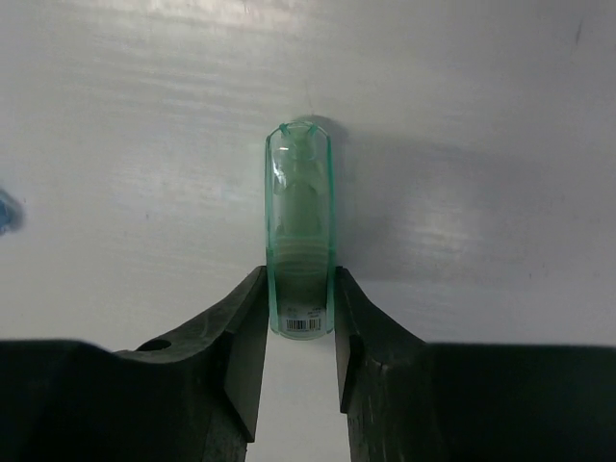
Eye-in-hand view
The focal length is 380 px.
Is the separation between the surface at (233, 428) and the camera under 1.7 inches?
nope
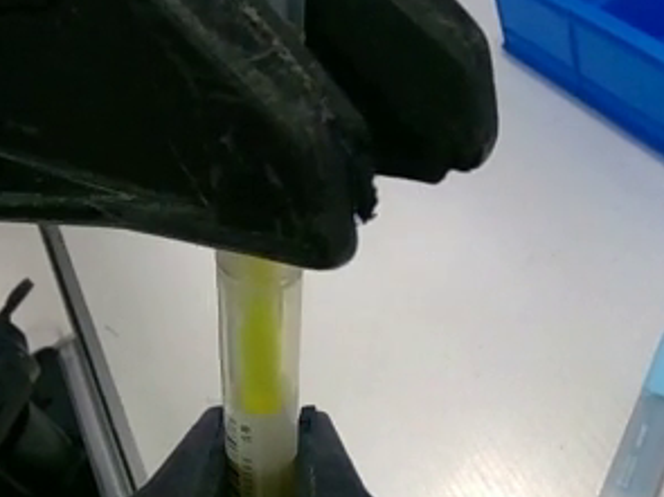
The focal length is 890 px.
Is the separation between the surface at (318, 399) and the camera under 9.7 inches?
nope
